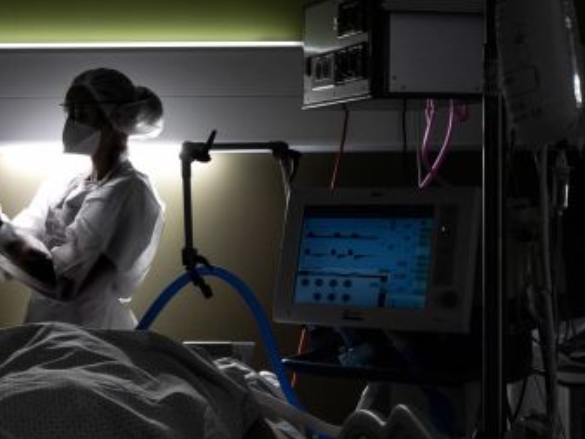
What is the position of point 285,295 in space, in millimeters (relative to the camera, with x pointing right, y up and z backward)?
(-17, -182, -3114)

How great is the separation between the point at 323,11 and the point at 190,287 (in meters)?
1.10

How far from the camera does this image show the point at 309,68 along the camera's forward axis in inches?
145

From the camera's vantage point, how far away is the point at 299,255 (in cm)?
314

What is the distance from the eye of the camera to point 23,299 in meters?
4.09

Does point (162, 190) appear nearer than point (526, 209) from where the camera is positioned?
No

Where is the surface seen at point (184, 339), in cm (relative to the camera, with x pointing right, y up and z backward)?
(-34, -38, -413)

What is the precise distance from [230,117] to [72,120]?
0.56 m

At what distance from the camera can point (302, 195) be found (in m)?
3.19

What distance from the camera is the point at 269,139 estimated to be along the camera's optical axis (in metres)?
4.08

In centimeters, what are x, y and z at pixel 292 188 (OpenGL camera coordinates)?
(0, 8, -328)

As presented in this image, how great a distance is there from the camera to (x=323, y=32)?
3555mm

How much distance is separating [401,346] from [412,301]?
0.35 ft

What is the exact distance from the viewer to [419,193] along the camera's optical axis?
3.02m

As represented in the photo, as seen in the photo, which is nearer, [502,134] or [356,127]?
[502,134]

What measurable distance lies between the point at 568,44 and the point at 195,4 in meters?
2.09

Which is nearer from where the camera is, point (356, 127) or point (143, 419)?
point (143, 419)

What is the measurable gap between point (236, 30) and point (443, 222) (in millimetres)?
1437

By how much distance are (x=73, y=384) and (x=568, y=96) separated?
94cm

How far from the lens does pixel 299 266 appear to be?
10.3 ft

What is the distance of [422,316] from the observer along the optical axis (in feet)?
9.41
